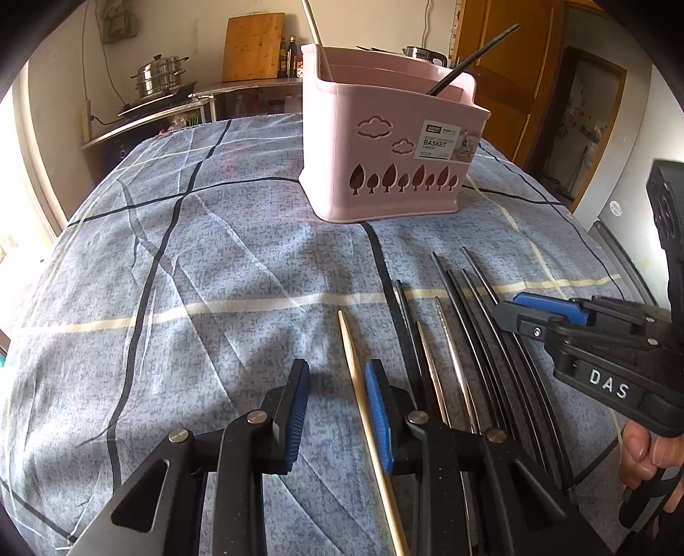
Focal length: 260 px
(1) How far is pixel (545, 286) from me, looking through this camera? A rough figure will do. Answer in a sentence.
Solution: Relative to the camera, pixel (545, 286) sits at a depth of 18 cm.
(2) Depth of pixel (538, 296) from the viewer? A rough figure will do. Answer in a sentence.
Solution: The z-distance from the camera to pixel (538, 296) is 14 cm.
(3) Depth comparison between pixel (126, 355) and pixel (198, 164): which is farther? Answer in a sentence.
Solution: When pixel (126, 355) and pixel (198, 164) are compared by camera distance, the farther is pixel (198, 164).
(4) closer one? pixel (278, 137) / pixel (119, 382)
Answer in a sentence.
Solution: Of the two, pixel (278, 137) and pixel (119, 382), the one nearest the camera is pixel (119, 382).
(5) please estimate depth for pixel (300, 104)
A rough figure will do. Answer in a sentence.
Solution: Pixel (300, 104) sits 112 cm from the camera.
